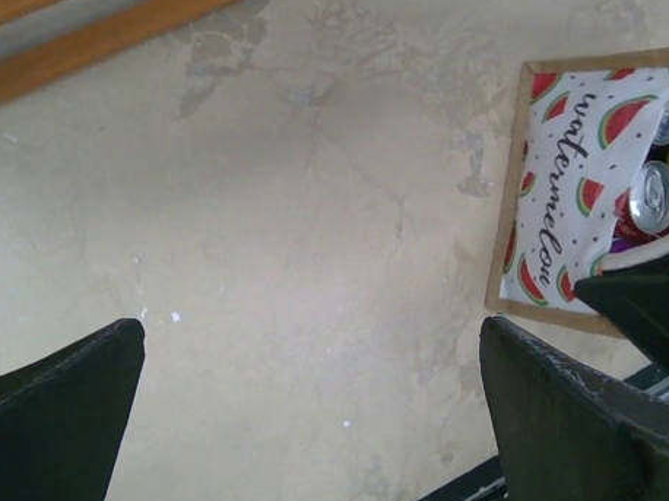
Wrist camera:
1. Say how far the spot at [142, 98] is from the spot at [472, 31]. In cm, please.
27.8 centimetres
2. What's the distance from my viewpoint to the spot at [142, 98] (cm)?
38.2 centimetres
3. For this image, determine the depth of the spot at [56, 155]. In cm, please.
36.5 centimetres
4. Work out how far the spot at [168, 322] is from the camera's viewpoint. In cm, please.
40.2 centimetres
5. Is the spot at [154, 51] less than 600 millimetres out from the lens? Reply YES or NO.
YES
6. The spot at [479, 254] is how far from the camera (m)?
0.500 metres
